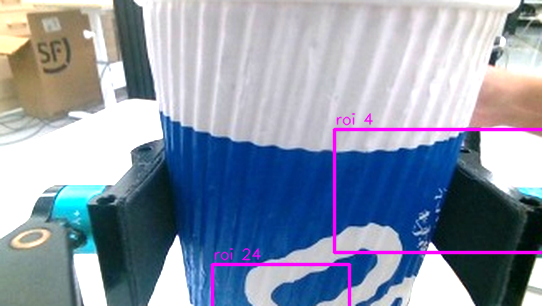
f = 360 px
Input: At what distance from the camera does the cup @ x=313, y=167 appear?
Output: The cup @ x=313, y=167 appears at a camera distance of 6.3 centimeters.
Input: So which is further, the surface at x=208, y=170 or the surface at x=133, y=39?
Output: From the camera's viewpoint, the farther of the surface at x=208, y=170 and the surface at x=133, y=39 is the surface at x=133, y=39.
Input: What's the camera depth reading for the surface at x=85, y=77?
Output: From the viewpoint of this photo, the surface at x=85, y=77 is 248.5 centimeters away.
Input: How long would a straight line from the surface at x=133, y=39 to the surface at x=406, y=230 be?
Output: The real-world distance between the surface at x=133, y=39 and the surface at x=406, y=230 is approximately 143.3 centimeters.
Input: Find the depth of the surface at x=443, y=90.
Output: The surface at x=443, y=90 has a depth from the camera of 6.2 centimeters.
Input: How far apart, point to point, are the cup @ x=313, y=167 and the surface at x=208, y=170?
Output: As the crow flies, the cup @ x=313, y=167 to the surface at x=208, y=170 is 2.1 centimeters.
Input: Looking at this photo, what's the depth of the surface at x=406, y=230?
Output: The camera depth at the surface at x=406, y=230 is 7.4 centimeters.
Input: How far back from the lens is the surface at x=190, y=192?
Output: From the viewpoint of this photo, the surface at x=190, y=192 is 7.7 centimeters away.
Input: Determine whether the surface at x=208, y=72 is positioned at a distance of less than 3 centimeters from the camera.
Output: No
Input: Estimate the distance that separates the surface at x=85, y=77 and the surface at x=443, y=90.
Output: The segment joining the surface at x=85, y=77 and the surface at x=443, y=90 has a length of 280.5 centimeters.
